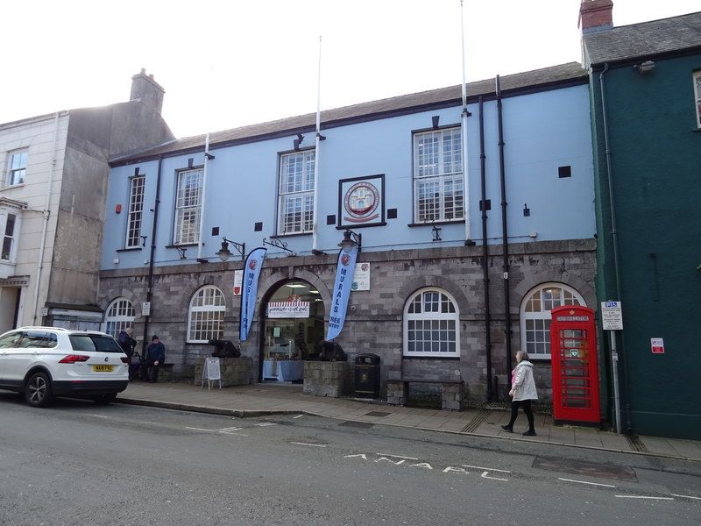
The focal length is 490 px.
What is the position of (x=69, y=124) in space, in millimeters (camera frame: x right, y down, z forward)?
(-10638, -5228, 18453)

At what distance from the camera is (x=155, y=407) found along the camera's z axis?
443 inches

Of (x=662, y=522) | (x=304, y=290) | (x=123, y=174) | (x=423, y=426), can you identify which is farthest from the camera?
(x=123, y=174)

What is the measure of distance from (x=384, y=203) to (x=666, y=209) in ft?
23.5

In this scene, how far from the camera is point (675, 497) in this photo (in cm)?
569

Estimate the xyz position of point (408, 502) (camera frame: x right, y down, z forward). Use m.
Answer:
(0.59, 2.43, 4.93)

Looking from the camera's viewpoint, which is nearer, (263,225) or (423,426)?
(423,426)

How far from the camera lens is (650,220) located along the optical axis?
10375mm

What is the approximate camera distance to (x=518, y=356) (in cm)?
964

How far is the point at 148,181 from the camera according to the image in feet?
62.0

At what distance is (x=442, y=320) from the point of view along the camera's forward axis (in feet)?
43.9

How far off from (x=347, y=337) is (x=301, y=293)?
2.74 meters

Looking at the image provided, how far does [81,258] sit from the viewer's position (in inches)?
728

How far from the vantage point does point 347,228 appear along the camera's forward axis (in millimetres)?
14859

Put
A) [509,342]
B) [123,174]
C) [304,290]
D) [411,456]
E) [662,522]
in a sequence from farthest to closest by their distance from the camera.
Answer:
[123,174]
[304,290]
[509,342]
[411,456]
[662,522]

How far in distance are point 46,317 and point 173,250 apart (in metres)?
4.94

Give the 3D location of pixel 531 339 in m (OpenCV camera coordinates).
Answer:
(4.59, 1.95, 12.37)

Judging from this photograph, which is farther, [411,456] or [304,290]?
[304,290]

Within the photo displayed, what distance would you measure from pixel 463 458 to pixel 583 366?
14.5 ft

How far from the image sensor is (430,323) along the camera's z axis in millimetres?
13508

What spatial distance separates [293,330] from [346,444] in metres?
9.27

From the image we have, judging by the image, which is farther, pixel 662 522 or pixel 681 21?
pixel 681 21

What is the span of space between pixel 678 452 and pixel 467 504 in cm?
558
